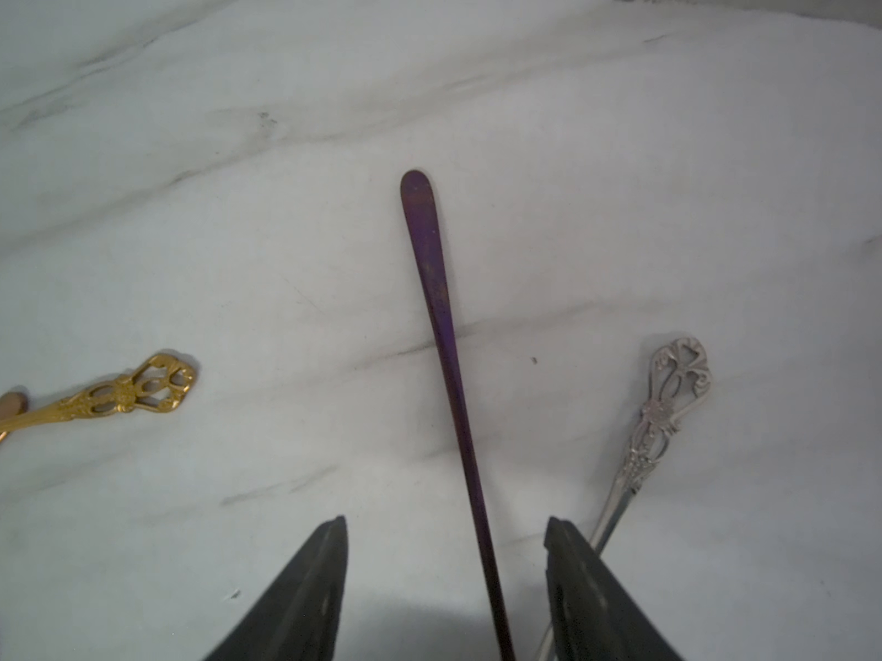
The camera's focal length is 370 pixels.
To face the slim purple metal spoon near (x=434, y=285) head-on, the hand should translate 0.5 centimetres left and 4.4 centimetres up.
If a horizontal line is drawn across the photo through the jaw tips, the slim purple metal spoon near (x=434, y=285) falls above it.
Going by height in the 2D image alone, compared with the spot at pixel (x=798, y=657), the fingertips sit higher.
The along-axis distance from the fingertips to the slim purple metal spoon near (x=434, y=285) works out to 5.7 centimetres.
